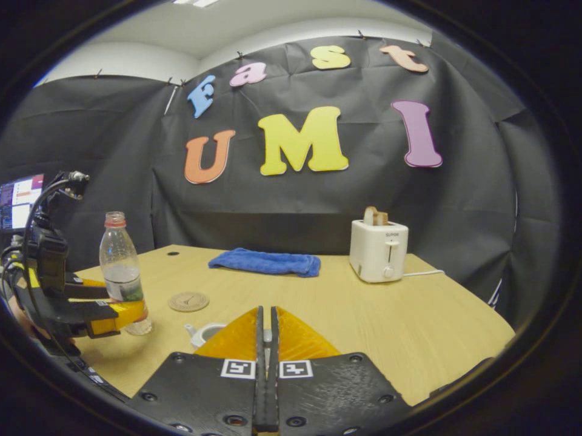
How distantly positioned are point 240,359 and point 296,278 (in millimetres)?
471

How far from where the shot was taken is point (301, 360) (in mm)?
66

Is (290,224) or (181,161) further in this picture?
(181,161)

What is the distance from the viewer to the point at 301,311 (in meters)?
0.34

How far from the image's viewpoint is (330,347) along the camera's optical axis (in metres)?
0.08

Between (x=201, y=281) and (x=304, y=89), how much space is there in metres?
0.97

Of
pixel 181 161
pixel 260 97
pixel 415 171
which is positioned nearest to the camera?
pixel 415 171

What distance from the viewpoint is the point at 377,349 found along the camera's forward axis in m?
0.20

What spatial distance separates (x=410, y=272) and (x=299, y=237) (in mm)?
437

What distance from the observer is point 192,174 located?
2.982 ft

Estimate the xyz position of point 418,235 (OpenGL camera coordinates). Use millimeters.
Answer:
(482, -68, -611)

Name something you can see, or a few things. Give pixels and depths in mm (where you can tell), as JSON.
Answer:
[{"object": "white toaster", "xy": [379, 257], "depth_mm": 438}, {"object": "monitor", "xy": [16, 200]}, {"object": "blue cloth", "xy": [265, 263], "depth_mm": 591}, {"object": "round coaster", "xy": [188, 301], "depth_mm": 341}, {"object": "bottle", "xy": [121, 272], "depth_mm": 164}, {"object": "teapot", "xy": [202, 332], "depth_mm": 174}]

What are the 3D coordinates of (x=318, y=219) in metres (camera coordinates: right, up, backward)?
(0.103, -0.006, -0.716)

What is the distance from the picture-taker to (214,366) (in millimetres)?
55

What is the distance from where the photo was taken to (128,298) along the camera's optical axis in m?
0.16

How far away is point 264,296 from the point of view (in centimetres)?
40.9

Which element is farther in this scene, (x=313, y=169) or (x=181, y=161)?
(x=181, y=161)

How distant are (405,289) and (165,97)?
1902 millimetres
